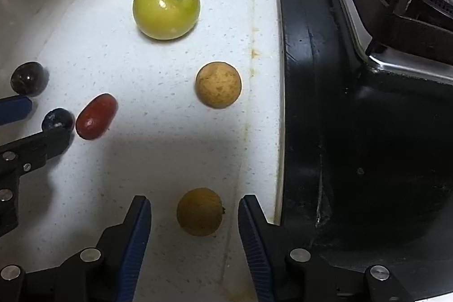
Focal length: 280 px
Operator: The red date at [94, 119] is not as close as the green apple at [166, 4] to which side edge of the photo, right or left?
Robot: Right
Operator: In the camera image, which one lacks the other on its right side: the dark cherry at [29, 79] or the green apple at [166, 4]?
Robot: The green apple
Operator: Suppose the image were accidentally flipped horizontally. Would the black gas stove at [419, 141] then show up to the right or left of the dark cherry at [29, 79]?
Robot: Left
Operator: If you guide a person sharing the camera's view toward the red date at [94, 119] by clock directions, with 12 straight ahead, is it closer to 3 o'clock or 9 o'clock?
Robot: 9 o'clock
